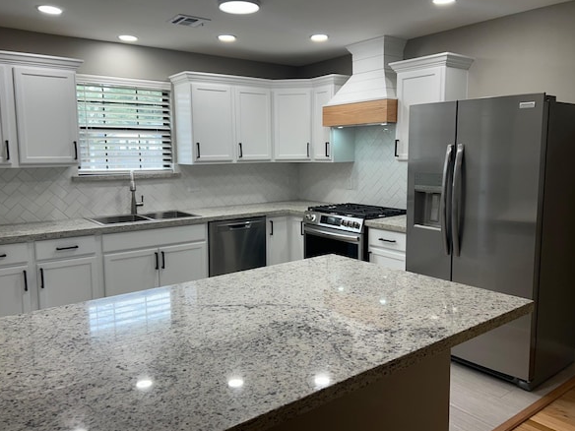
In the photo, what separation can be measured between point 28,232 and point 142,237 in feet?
2.63

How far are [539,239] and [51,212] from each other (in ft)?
12.0

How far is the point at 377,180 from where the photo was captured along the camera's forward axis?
4463 mm

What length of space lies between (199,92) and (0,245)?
207cm

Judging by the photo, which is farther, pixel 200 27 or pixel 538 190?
pixel 200 27

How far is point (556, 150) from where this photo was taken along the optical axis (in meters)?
2.75

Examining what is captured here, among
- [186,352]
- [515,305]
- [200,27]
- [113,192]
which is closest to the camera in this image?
[186,352]

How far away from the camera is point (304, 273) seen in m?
2.04

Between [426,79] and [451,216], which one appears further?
[426,79]

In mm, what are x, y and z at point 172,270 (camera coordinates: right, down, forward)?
(-963, 459, 3922)

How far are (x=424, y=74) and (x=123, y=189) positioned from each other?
2782 millimetres

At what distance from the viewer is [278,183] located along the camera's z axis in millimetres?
5273

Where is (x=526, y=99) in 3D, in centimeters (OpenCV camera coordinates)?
(137, -67, 267)

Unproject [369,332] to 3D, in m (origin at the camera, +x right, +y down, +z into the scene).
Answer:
(0.24, 0.34, 1.35)

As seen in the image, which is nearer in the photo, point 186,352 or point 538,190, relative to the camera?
point 186,352

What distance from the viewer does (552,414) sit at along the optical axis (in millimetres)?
2623

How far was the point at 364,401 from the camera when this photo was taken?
1.43 m

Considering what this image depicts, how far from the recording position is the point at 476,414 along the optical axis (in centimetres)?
263

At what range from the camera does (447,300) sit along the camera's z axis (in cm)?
163

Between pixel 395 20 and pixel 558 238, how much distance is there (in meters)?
1.90

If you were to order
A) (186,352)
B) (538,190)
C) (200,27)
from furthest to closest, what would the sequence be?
(200,27)
(538,190)
(186,352)

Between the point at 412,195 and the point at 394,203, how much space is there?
1.03 m

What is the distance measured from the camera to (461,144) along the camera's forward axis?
9.75 ft
